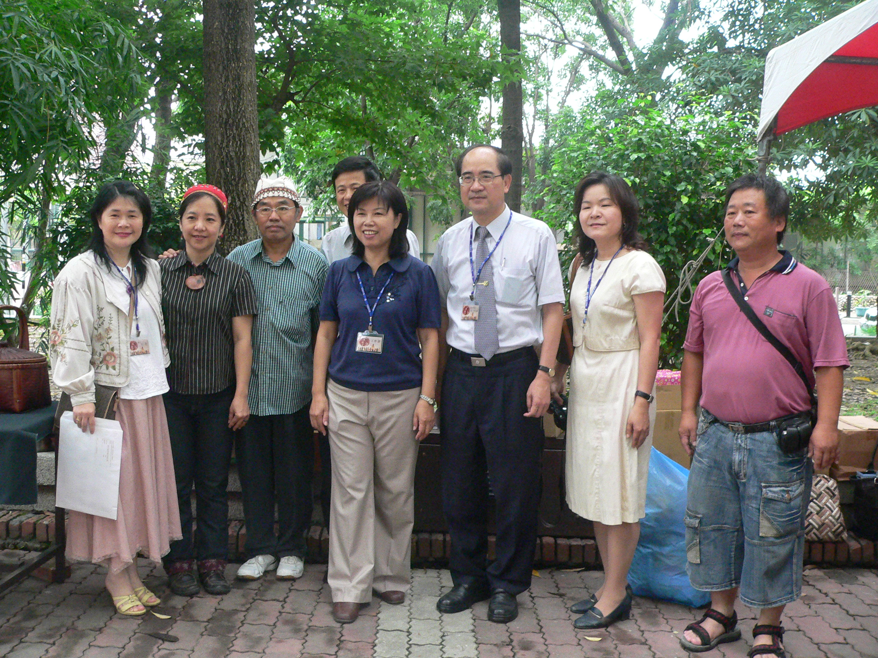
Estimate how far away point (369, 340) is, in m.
3.34
